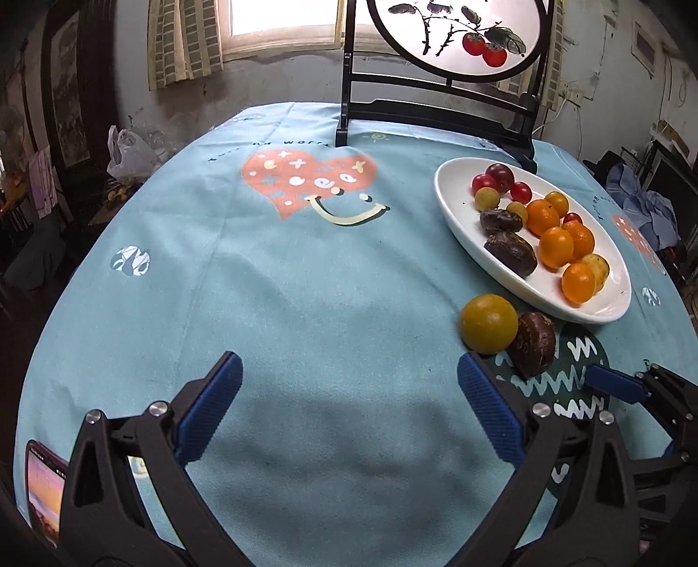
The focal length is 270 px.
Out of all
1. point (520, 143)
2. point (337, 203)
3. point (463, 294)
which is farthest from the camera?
point (520, 143)

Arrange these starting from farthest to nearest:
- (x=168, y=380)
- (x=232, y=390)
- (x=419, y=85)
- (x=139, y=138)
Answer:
(x=139, y=138) > (x=419, y=85) > (x=168, y=380) > (x=232, y=390)

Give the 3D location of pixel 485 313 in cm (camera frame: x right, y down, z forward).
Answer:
(8.1, 2.2, 14.4)

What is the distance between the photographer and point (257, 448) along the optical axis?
114mm

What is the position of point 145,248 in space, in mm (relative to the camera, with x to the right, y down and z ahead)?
(-188, -26, 194)

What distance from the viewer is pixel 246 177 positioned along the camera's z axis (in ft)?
0.870

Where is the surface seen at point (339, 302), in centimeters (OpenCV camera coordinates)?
(-0.7, 1.7, 17.8)

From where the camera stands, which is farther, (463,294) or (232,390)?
(463,294)

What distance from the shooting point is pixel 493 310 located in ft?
0.470

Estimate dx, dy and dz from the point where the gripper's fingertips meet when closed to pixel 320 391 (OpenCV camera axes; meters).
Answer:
(-0.016, 0.029, 0.008)

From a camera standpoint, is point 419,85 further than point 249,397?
Yes

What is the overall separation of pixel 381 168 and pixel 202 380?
0.947 feet

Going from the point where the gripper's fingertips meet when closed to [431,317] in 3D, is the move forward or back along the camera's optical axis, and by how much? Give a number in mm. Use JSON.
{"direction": "forward", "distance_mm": 44}

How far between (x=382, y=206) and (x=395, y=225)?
33 millimetres

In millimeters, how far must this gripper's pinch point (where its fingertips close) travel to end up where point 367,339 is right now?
34

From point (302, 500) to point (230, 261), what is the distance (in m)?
0.170

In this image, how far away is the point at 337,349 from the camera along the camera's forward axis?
6.15 inches

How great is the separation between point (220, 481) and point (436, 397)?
13.0 cm

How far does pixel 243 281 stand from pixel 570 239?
0.928 feet

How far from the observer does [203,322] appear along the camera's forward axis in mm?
158

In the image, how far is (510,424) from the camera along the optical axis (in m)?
0.064

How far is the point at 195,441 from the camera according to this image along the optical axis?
6.4 cm

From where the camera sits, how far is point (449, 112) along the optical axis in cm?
38.2

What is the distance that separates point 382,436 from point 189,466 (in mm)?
109

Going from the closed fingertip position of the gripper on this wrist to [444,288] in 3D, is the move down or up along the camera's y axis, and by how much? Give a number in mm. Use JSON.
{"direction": "up", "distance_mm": 26}

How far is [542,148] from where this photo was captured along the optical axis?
492mm

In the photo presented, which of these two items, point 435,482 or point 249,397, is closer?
point 435,482
